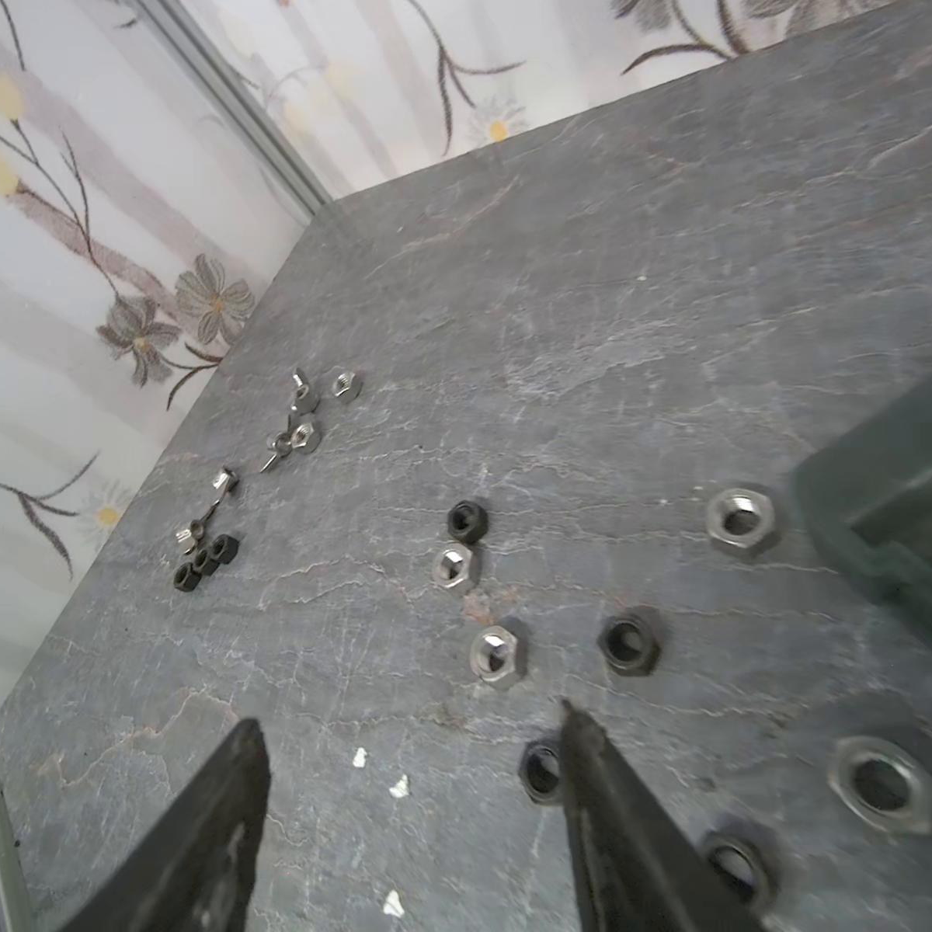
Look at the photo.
### Given the gripper's current pointing direction, how far ahead of the fingertips is the black nut at (543, 771)? In cm, please. Leave out the unit.
7.5

### Estimate how far the black nut at (543, 771) sits to the left or right of the gripper tips. In cm, please.
right 5.7

### In the wrist-mounted camera's picture, how far above or below the tool's aim does the black nut at (543, 771) appear? In cm, please.
down 12.2

